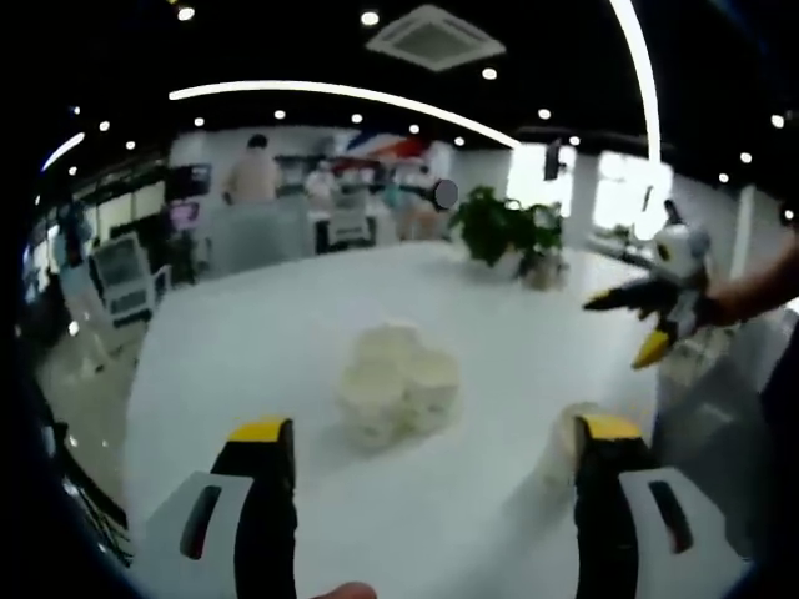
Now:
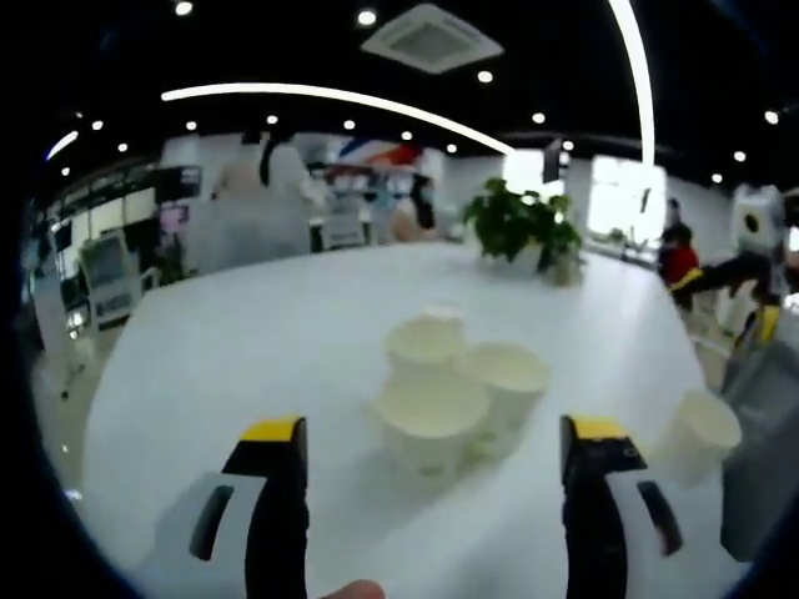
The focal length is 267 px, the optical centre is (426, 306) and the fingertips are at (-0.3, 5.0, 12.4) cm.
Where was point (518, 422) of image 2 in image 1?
[441, 407]
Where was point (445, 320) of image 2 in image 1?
[403, 328]
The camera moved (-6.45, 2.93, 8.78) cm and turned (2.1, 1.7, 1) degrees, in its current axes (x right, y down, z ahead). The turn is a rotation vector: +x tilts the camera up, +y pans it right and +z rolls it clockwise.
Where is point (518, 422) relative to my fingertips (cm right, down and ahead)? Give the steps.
Same point in image 1: (441, 407)
Lens distortion: too large to triangulate
Estimated depth: about 18.8 cm
Right of the camera: about 7.3 cm
Down from the camera: about 9.1 cm
From the fingertips = (right, down, depth) - fingertips = (7.3, 9.1, 18.8) - (-0.3, 5.0, 12.4) = (7.6, 4.1, 6.4) cm
If I closed now, would that point be between the fingertips? no
